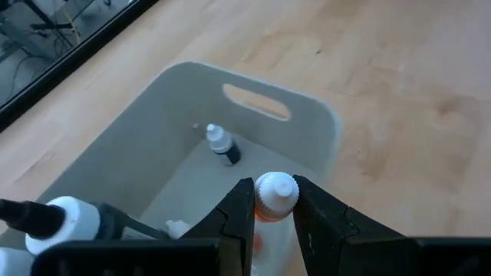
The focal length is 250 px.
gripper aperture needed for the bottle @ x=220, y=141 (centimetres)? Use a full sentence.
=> The bottle @ x=220, y=141 measures 2 centimetres across.
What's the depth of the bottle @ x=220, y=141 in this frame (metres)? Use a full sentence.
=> The distance between the lens and the bottle @ x=220, y=141 is 0.19 metres.
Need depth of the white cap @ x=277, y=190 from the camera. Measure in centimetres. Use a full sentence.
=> Seen from the camera, the white cap @ x=277, y=190 lies at a depth of 8 centimetres.
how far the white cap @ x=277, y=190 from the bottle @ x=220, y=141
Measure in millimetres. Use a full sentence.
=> The estimated distance from the bottle @ x=220, y=141 to the white cap @ x=277, y=190 is 113 millimetres.
